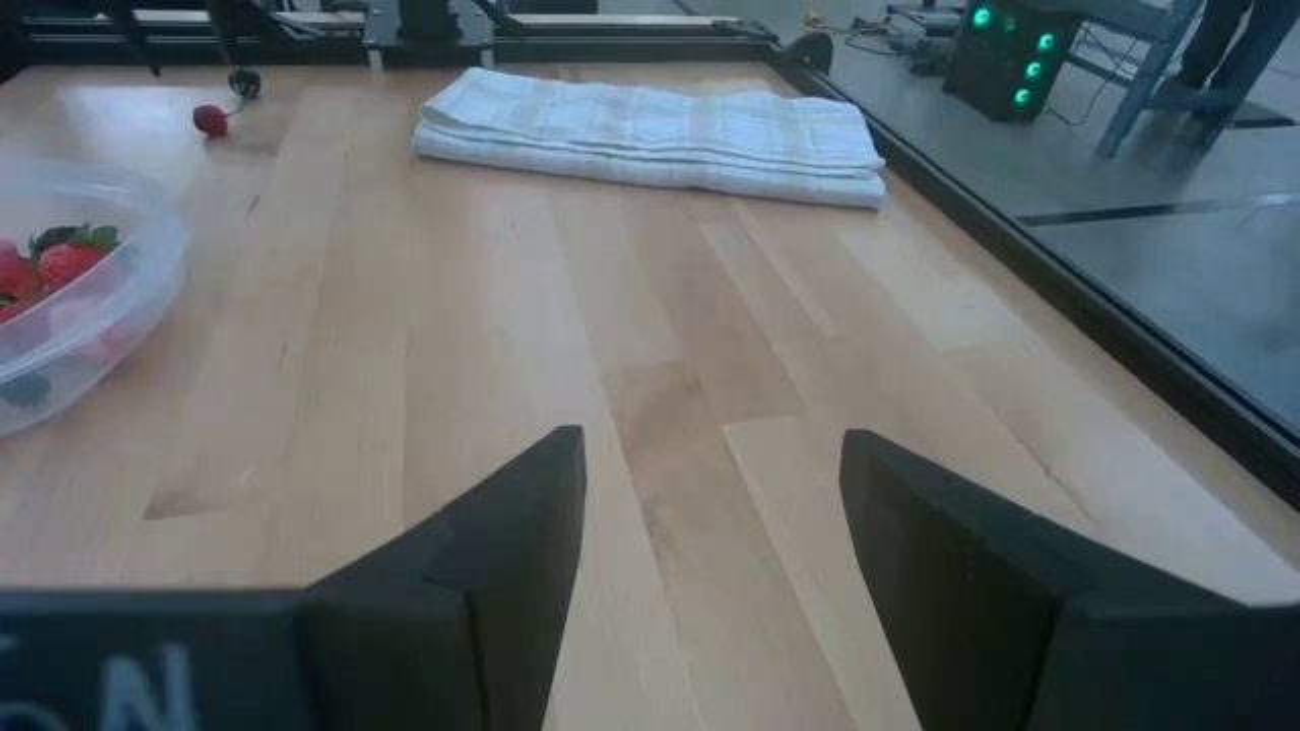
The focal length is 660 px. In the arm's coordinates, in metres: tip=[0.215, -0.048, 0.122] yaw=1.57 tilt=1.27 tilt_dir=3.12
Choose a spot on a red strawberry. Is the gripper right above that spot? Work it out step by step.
Red strawberry: pixel (61, 256)
Going straight down, the gripper lands: below the picture
Error right in the picture ≈ -0.276 m
Error up in the picture ≈ 0.190 m
Picture right, in the arm's axes = (cos(yaw), sin(yaw)) = (cos(1.57), sin(1.57)) = (0.001, 1.000)
Picture up, in the arm's axes = (-sin(yaw), cos(yaw)) = (-1.000, 0.001)
Move = error right × picture right + error up × picture up = -0.276 × (0.001, 1.000) + 0.190 × (-1.000, 0.001) = (-0.190, -0.276) m
Goal = tip + move = (0.215, -0.048) + (-0.190, -0.276) = (0.025, -0.324) m
Distance to move = √((-0.190)² + (-0.276)²) = 0.335 m
Lined up (within 0.02 m)? 0.335 ≥ 0.02, so no
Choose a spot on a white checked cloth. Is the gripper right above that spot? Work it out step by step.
White checked cloth: pixel (752, 143)
Going straight down, the gripper lands: below the picture
Error right in the picture ≈ 0.077 m
Error up in the picture ≈ 0.430 m
Picture right, in the arm's axes = (cos(yaw), sin(yaw)) = (cos(1.57), sin(1.57)) = (0.001, 1.000)
Picture up, in the arm's axes = (-sin(yaw), cos(yaw)) = (-1.000, 0.001)
Move = error right × picture right + error up × picture up = 0.077 × (0.001, 1.000) + 0.430 × (-1.000, 0.001) = (-0.430, 0.077) m
Goal = tip + move = (0.215, -0.048) + (-0.430, 0.077) = (-0.215, 0.029) m
Distance to move = √((-0.430)² + 0.077²) = 0.437 m
Lined up (within 0.02 m)? 0.437 ≥ 0.02, so no
